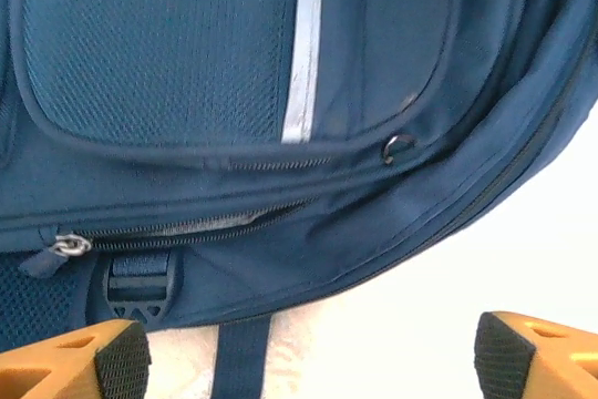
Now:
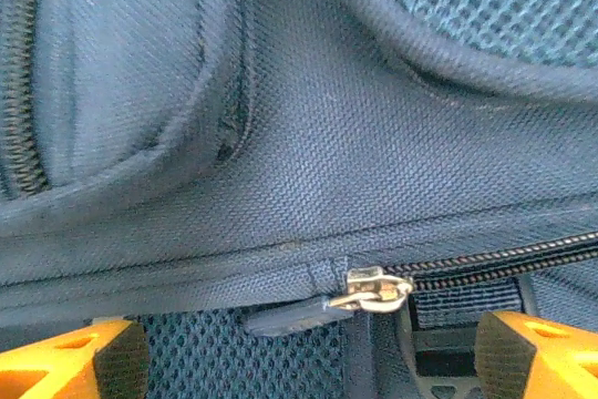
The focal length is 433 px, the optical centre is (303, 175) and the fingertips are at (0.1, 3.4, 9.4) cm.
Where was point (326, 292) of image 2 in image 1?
[49, 244]
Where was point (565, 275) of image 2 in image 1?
[197, 252]
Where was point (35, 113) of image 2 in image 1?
out of view
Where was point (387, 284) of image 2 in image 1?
[72, 240]
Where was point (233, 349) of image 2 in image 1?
[17, 285]
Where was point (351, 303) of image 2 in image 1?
[57, 249]
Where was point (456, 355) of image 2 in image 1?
[130, 290]
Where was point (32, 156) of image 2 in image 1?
out of view
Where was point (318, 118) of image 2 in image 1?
[42, 155]
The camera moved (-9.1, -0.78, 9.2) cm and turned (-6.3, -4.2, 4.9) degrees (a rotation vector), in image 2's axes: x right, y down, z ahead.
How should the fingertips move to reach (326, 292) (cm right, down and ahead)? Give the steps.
In image 1: (49, 244)
Lens distortion: small
Corrected for the turn = (49, 244) rotated by (6.3, 4.2, -4.9) degrees = (97, 213)
Shift in x = 97 − 326 = -229 px
Pixels from centre = 97 − 303 = -206 px
Depth = (focal length × move right − pixels from centre × move ahead) / shift = (433 × (-9.1) − (-206) × 9.2) / (-229) = (-3940.3 − (-1895.2)) / (-229) = -2045.1 / (-229) = 8.9 cm
Right of the camera = (x − centre x) × depth / focal length = (326 − 303) × 8.9 / 433 = 0.5 cm
Down from the camera = (y − centre y) × depth / focal length = (292 − 175) × 8.9 / 433 = 2.4 cm
From the fingertips = (right, down, depth) − fingertips = (0.5, 2.4, 8.9) − (0.1, 3.4, 9.4) = (0.4, -1.0, -0.5) cm
Between the fingers? maybe
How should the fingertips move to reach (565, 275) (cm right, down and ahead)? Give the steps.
In image 1: (197, 252)
Lens distortion: small
Corrected for the turn = (197, 252) rotated by (6.3, 4.2, -4.9) degrees = (236, 210)
Shift in x = 236 − 565 = -329 px
Pixels from centre = 236 − 303 = -67 px
Depth = (focal length × move right − pixels from centre × move ahead) / shift = (433 × (-9.1) − (-67) × 9.2) / (-329) = (-3940.3 − (-616.4)) / (-329) = -3323.9 / (-329) = 10.1 cm
Right of the camera = (x − centre x) × depth / focal length = (565 − 303) × 10.1 / 433 = 6.1 cm
Down from the camera = (y − centre y) × depth / focal length = (275 − 175) × 10.1 / 433 = 2.3 cm
From the fingertips = (right, down, depth) − fingertips = (6.1, 2.3, 10.1) − (0.1, 3.4, 9.4) = (6.0, -1.1, 0.7) cm
Between the fingers? no
